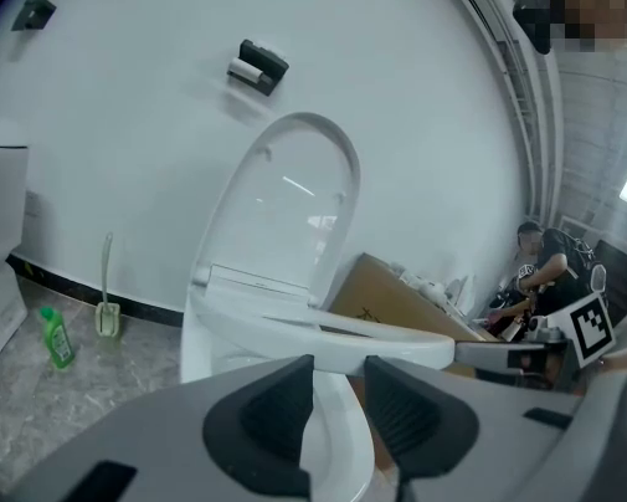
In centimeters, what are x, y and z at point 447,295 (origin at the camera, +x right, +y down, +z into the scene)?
(70.8, 22.7, 82.6)

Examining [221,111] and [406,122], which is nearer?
[221,111]

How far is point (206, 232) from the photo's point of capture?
0.424 m

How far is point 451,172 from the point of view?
1.002 meters

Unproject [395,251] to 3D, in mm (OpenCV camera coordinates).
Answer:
(502, -1, 1084)

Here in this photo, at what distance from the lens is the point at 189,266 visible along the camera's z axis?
0.685 metres

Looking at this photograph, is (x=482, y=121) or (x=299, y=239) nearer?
(x=299, y=239)

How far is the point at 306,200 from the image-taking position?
1.791ft

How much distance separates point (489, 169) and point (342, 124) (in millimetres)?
1495

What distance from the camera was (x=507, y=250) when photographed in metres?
2.123

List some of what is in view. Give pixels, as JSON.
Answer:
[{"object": "seat", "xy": [348, 338]}]

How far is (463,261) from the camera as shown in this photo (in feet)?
5.025

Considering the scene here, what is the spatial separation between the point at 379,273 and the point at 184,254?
0.823 metres

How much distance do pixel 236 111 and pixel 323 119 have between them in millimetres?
314

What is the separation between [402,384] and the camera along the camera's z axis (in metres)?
0.057

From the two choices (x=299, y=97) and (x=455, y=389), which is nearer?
(x=455, y=389)

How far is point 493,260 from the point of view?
1.931 meters

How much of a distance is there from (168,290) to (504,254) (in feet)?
12.789
